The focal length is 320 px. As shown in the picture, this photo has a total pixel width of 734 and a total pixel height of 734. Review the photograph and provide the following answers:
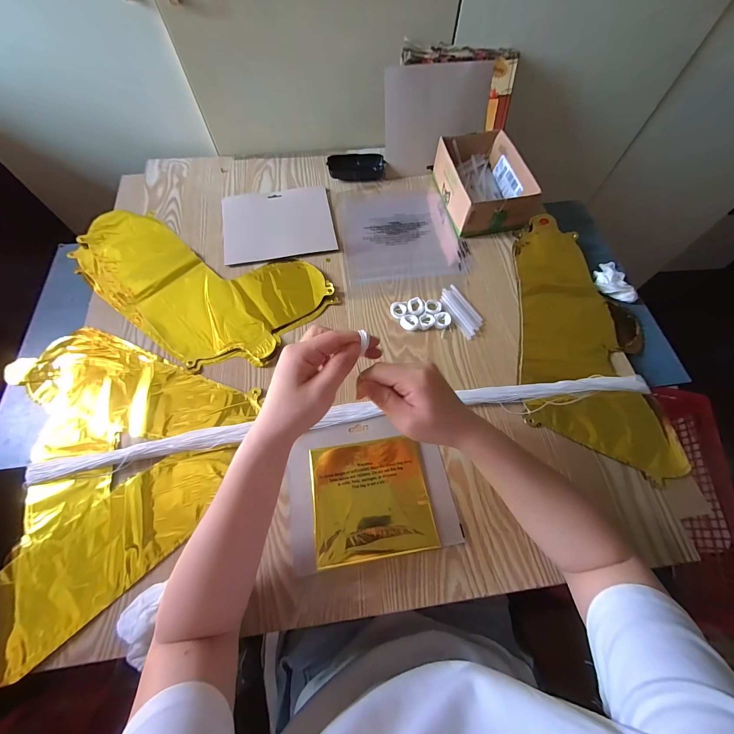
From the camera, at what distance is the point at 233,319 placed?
493mm

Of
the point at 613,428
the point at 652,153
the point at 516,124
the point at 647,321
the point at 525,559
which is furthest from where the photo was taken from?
the point at 652,153

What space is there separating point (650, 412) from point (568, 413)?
119 mm

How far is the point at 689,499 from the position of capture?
40.0 centimetres

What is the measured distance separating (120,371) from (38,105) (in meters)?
0.70

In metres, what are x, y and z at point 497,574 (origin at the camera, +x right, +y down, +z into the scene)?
(0.147, 0.233, 0.359)

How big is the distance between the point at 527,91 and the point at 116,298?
88.8cm

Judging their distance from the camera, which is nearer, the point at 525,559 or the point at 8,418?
the point at 525,559

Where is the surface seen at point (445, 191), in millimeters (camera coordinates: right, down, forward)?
(148, -331, 602)

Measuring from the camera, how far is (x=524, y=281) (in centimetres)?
54.0

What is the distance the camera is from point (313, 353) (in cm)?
25.7

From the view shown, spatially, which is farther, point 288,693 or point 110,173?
point 110,173

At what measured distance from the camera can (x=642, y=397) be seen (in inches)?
17.63

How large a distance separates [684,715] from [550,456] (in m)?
0.25

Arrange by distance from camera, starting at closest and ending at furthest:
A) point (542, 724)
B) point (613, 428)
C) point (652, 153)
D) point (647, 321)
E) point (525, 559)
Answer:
1. point (542, 724)
2. point (525, 559)
3. point (613, 428)
4. point (647, 321)
5. point (652, 153)

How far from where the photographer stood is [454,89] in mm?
580

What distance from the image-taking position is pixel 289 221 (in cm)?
60.9

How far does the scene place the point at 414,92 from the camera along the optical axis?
573 millimetres

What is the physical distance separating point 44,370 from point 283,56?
2.149 feet

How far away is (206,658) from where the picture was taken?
0.869 feet

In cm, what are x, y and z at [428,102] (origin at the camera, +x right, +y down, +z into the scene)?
(11.3, -48.6, 58.8)

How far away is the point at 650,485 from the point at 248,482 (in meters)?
0.48

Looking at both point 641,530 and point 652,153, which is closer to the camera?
point 641,530
